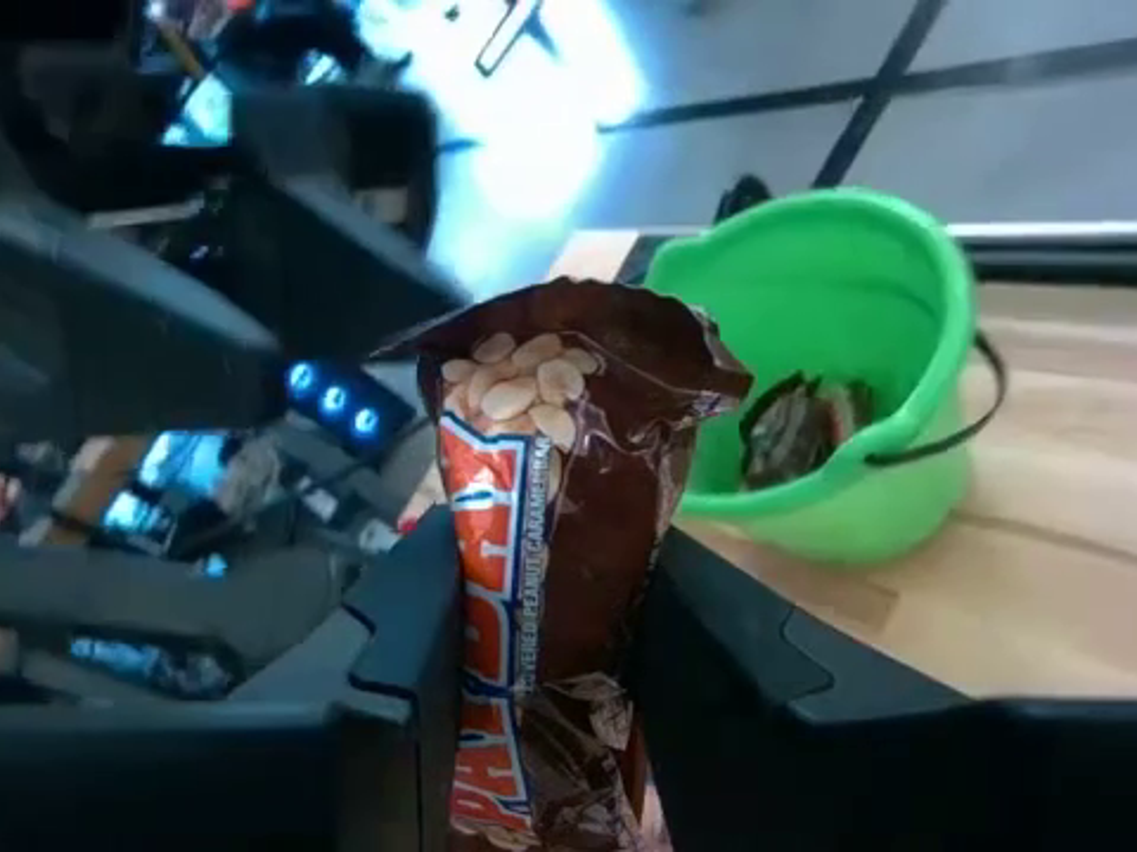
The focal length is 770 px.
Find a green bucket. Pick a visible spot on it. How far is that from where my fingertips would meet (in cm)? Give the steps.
Where the fingertips would meet: at (563, 552), depth ≈ 10.9 cm
Green bucket: at (827, 280), depth ≈ 38.4 cm
Ahead = object depth - fingertip depth = 38.4 - 10.9 = 27.5 cm
Right of the fingertips ≈ 15.9 cm
Down from the fingertips ≈ -8.9 cm
Straight-line distance = √(ahead² + right² + down²) = √(27.5² + 15.9² + (-8.9)²) = 33.0 cm
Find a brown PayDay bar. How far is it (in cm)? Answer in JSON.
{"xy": [579, 370], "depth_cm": 7.8}
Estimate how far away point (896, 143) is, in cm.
166.8
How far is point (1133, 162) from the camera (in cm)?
129.9
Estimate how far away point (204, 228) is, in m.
0.168
